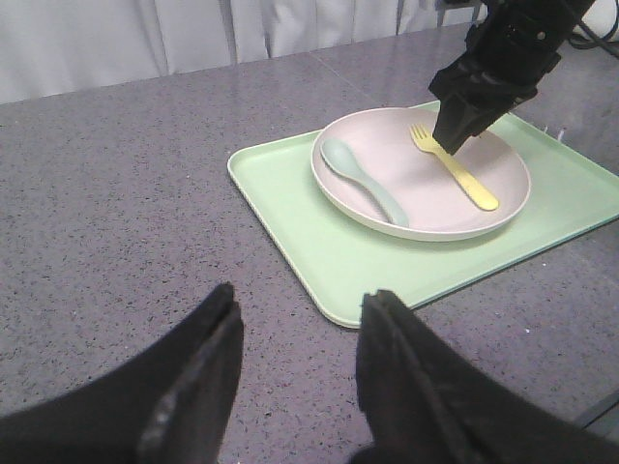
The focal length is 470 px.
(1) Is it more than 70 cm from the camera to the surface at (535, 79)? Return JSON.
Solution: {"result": false}
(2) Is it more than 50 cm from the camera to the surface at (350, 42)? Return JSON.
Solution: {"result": true}
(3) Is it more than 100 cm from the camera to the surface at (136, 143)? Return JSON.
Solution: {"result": false}
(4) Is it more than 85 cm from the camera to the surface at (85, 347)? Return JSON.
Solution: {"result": false}
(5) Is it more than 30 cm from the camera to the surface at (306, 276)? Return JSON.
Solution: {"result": true}
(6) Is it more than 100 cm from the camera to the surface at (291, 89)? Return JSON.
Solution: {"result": false}
